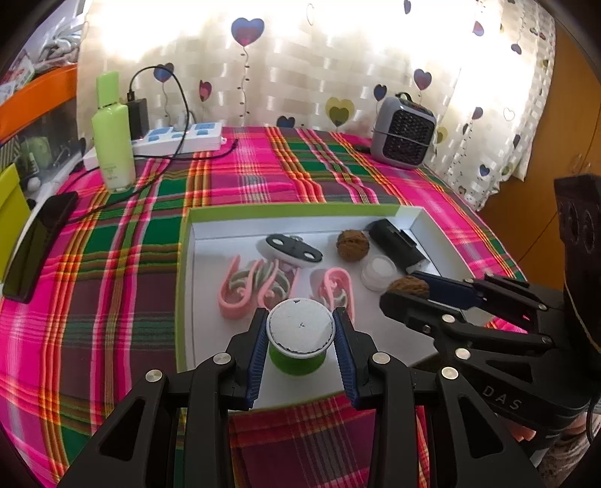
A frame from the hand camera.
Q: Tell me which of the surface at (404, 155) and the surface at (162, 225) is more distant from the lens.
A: surface at (404, 155)
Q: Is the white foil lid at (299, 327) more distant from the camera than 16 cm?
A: No
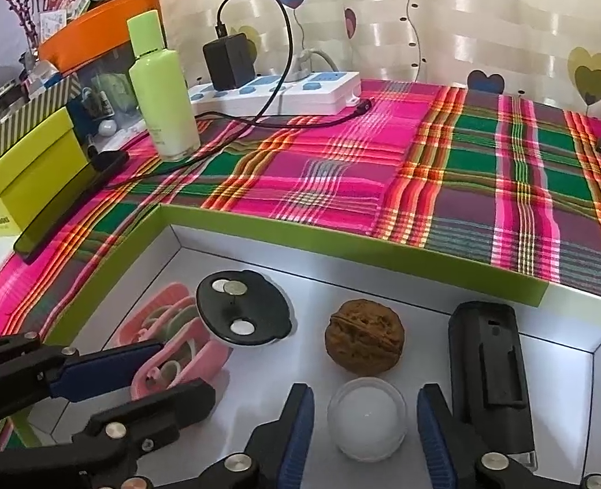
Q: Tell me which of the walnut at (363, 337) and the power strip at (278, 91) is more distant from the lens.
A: power strip
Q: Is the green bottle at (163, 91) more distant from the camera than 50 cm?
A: No
